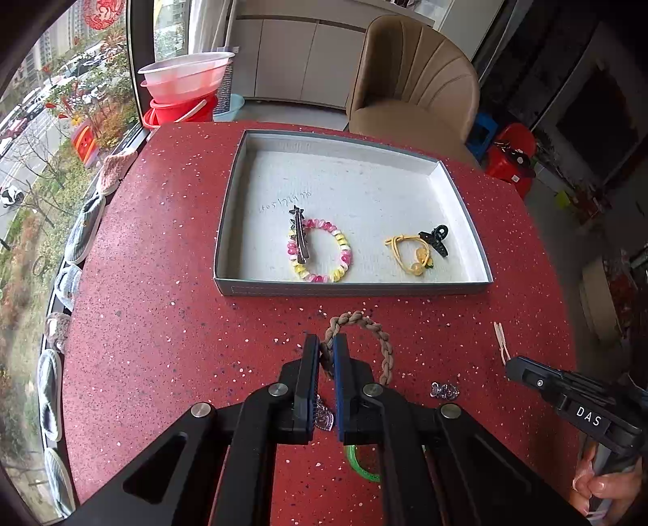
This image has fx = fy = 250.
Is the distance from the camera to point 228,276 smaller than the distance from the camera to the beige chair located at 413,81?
Yep
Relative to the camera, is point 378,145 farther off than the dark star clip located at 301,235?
Yep
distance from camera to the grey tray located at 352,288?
Around 21.0 cm
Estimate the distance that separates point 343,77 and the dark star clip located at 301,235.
Around 144.6 cm
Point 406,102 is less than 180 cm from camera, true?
Yep
